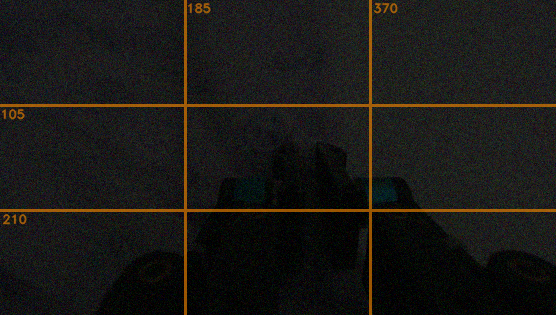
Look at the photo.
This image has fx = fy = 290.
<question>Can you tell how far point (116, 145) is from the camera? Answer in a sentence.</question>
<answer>It's about 12.3 cm away.</answer>
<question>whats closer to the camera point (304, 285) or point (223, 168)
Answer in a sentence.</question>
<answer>Pretty sure it's point (304, 285).</answer>
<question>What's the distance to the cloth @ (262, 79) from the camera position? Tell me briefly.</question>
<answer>Close to 12.7 cm.</answer>
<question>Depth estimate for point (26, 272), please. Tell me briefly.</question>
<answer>10.3 cm from the camera.</answer>
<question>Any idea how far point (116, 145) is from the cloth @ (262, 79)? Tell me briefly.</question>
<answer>About 7.0 cm, straight-line.</answer>
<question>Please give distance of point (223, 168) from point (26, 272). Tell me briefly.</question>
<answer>7.9 cm</answer>
